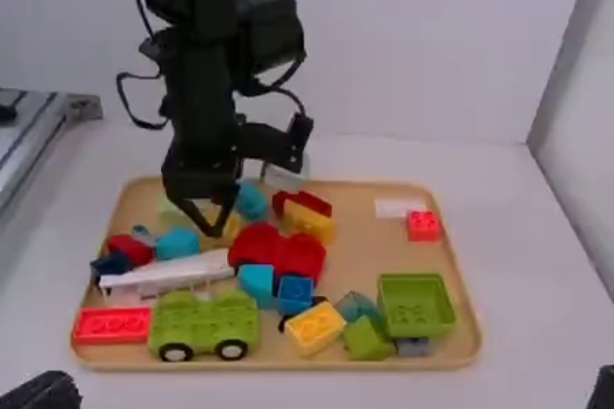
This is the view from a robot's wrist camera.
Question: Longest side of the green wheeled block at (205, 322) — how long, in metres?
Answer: The longest measurement of the green wheeled block at (205, 322) is around 0.096 metres.

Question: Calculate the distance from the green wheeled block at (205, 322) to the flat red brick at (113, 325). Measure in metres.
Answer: The estimated distance from the flat red brick at (113, 325) to the green wheeled block at (205, 322) is 0.086 metres.

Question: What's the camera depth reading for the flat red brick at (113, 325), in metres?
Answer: The z-distance from the camera to the flat red brick at (113, 325) is 0.489 metres.

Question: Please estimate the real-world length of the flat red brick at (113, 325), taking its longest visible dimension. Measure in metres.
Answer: The longest measurement of the flat red brick at (113, 325) is around 0.066 metres.

